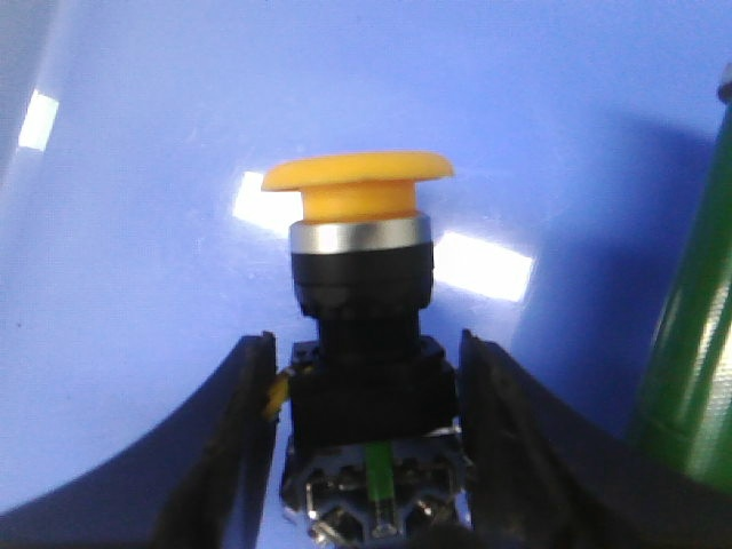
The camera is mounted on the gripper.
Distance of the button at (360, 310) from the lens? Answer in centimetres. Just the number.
10.8
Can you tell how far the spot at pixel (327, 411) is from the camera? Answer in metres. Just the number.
0.110
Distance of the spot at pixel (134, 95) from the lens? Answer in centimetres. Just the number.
17.5
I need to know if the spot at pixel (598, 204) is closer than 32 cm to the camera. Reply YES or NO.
YES.
